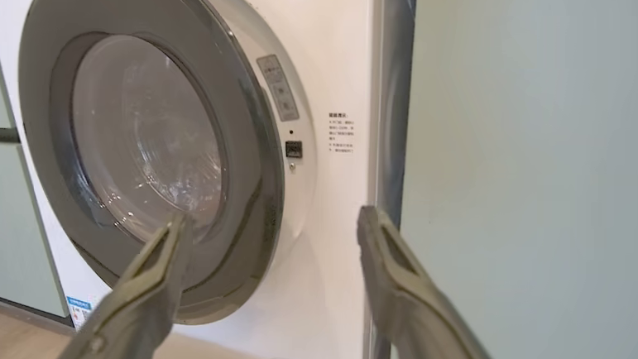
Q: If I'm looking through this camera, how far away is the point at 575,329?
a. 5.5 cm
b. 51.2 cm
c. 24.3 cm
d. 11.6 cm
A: b
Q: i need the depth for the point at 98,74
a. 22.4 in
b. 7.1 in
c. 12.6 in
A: a
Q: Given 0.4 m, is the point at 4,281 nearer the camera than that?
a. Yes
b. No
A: b
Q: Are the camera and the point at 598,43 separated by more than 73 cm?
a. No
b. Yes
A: a
